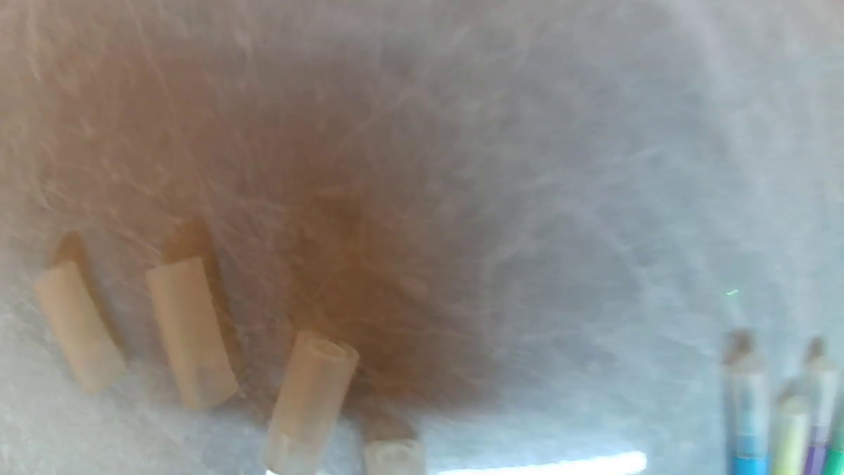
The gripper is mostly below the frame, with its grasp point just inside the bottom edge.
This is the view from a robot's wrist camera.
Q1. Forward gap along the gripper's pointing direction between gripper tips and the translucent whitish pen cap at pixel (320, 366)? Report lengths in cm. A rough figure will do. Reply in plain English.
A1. The axial distance from the jaws to the translucent whitish pen cap at pixel (320, 366) is 3 cm.

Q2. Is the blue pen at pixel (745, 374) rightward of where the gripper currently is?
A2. yes

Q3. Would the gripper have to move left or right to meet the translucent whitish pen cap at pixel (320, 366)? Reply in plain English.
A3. In this image, the translucent whitish pen cap at pixel (320, 366) sits on the gripper's left.

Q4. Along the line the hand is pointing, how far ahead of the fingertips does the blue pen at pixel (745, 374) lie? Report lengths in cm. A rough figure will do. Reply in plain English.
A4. Projected onto the approach axis, the distance from the fingertips to the blue pen at pixel (745, 374) comes to 2 cm.

